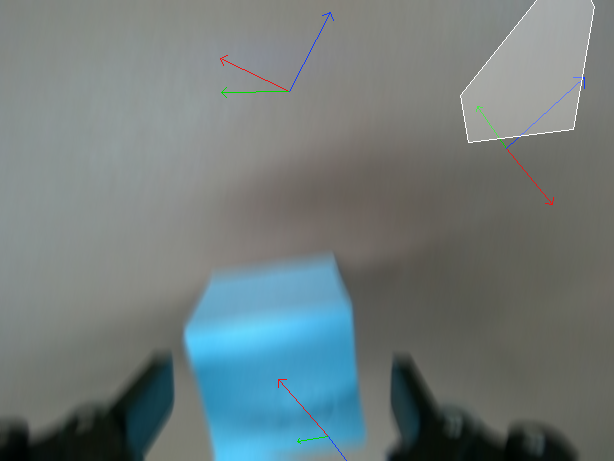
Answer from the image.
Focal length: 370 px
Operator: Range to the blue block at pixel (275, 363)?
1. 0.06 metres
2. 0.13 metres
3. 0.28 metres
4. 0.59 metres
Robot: 2.
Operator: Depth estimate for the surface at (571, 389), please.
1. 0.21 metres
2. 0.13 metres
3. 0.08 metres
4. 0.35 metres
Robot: 1.
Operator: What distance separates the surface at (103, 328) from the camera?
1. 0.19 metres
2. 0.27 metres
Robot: 1.
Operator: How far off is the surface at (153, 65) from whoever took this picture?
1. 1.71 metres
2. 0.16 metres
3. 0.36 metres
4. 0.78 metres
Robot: 2.
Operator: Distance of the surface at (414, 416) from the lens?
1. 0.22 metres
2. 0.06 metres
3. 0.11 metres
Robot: 3.
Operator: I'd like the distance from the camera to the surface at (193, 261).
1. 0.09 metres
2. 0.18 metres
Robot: 2.
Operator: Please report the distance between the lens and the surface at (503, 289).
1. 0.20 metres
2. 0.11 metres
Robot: 1.
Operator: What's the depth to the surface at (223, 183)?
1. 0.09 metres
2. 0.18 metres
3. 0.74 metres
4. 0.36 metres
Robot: 2.
